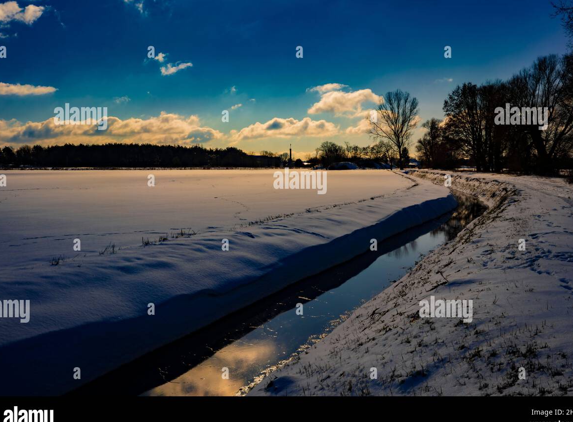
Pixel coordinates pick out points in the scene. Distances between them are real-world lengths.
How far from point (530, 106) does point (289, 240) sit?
130ft

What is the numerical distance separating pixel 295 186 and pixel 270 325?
91.9 feet

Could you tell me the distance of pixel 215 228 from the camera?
1230 centimetres

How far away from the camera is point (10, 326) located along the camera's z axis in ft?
17.6

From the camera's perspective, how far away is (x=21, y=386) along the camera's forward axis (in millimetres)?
4851

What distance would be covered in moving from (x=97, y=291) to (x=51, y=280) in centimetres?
85

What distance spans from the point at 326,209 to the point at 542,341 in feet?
44.1

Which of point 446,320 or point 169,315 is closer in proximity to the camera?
point 446,320

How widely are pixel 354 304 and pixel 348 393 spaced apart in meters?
4.48

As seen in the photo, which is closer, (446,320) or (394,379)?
(394,379)

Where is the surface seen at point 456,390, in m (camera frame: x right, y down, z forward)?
(1.72, 1.81, 3.50)

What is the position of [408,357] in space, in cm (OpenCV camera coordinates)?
(154, 186, 440)

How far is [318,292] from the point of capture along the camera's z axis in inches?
363

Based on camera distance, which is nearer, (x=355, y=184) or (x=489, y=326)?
(x=489, y=326)

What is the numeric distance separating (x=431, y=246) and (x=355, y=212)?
4.14 metres

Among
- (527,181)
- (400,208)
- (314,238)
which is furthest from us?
(527,181)

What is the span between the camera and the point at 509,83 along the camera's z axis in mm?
42160

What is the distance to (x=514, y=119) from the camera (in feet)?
122

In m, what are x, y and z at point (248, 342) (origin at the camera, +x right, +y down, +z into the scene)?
(-0.69, 2.45, 6.60)

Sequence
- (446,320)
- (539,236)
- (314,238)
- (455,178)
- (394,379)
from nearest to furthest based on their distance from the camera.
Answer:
(394,379) < (446,320) < (539,236) < (314,238) < (455,178)

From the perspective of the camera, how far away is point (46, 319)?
223 inches

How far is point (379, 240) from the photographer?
14.9m

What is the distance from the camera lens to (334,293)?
29.9ft
